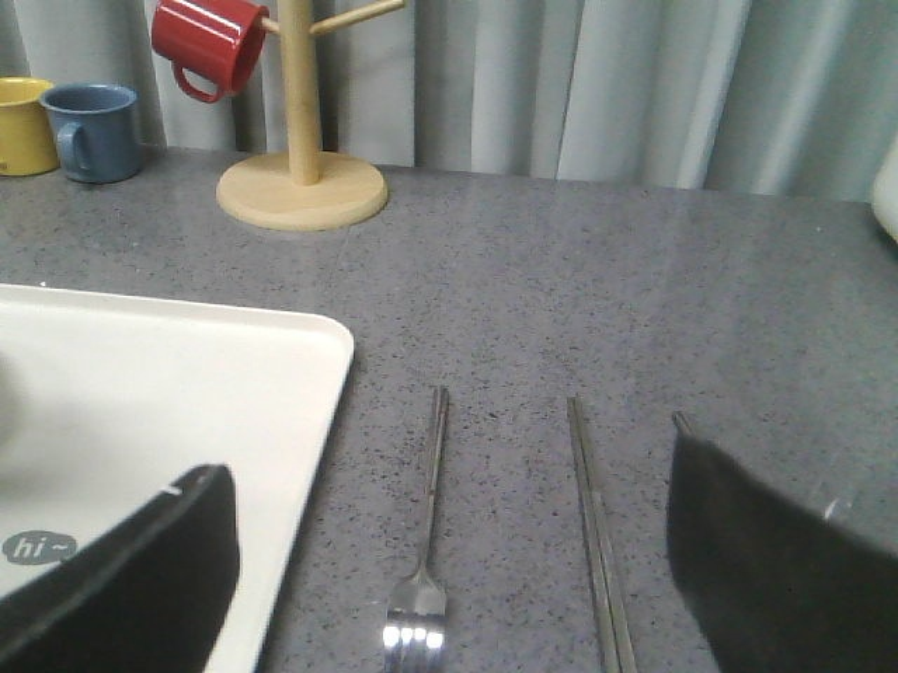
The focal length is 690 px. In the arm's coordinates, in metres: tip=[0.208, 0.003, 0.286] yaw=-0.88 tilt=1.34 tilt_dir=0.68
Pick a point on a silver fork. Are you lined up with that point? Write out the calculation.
Silver fork: pixel (416, 609)
Going straight down, the gripper lands: below the picture
Error right in the picture ≈ -0.014 m
Error up in the picture ≈ 0.099 m
Picture right, in the arm's axes = (cos(yaw), sin(yaw)) = (cos(-0.88), sin(-0.88)) = (0.637, -0.771)
Picture up, in the arm's axes = (-sin(yaw), cos(yaw)) = (0.771, 0.637)
Move = error right × picture right + error up × picture up = -0.014 × (0.637, -0.771) + 0.099 × (0.771, 0.637) = (0.067, 0.074) m
Goal = tip + move = (0.208, 0.003) + (0.067, 0.074) = (0.275, 0.077) m
Length of the move = √(0.067² + 0.074²) = 0.100 m
Lined up (within 0.02 m)? 0.100 ≥ 0.02, so no
